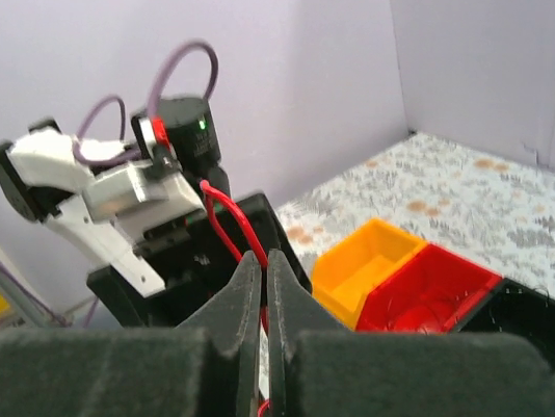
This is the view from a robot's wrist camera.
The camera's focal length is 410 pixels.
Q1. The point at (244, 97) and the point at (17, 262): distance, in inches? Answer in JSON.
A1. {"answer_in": 23.3}

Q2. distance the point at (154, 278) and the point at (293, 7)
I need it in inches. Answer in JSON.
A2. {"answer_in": 25.5}

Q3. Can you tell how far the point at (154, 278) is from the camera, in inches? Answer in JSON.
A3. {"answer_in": 23.6}

